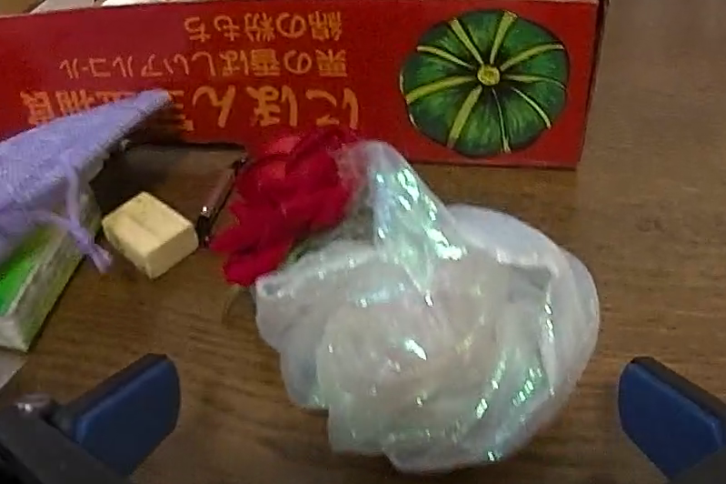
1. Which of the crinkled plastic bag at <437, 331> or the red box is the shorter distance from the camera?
the crinkled plastic bag
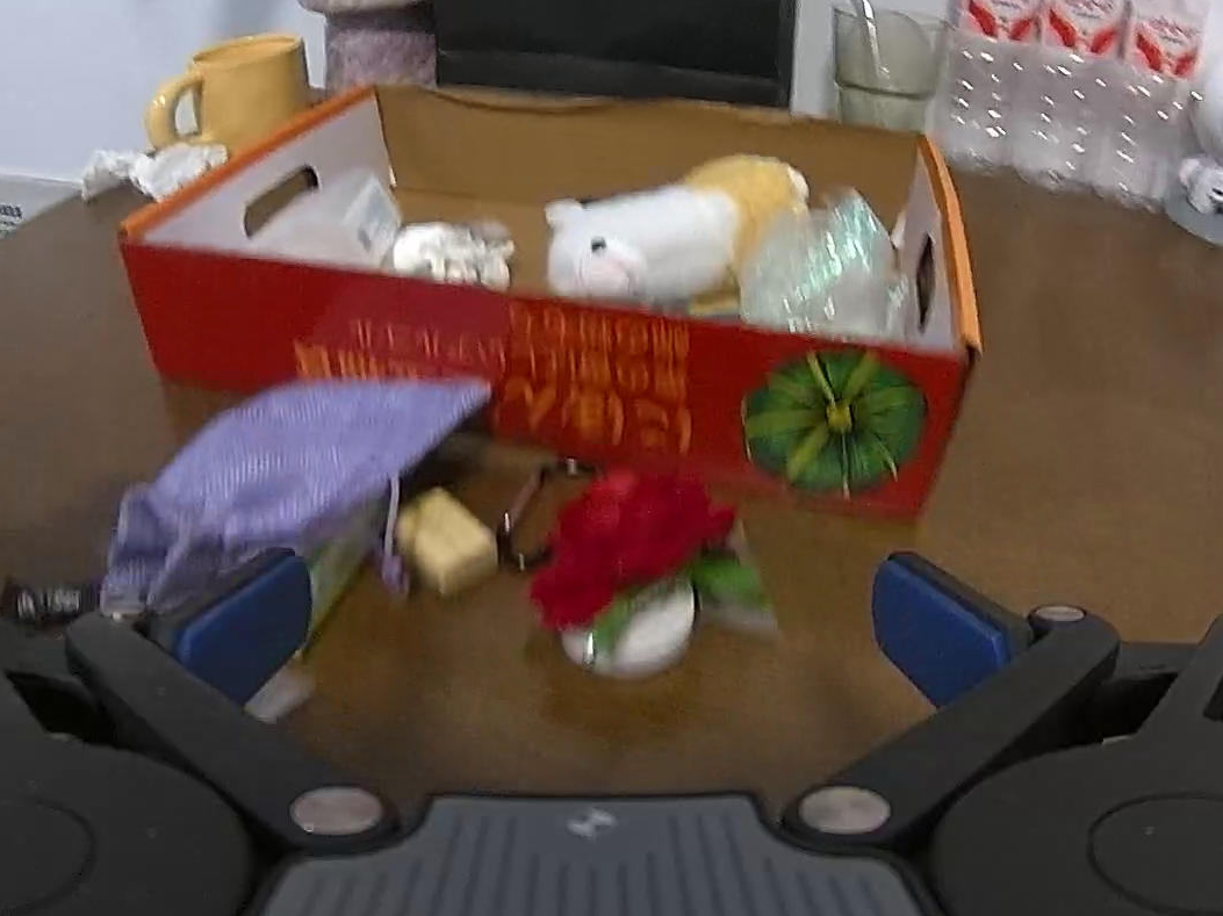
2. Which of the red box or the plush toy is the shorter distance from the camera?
the red box
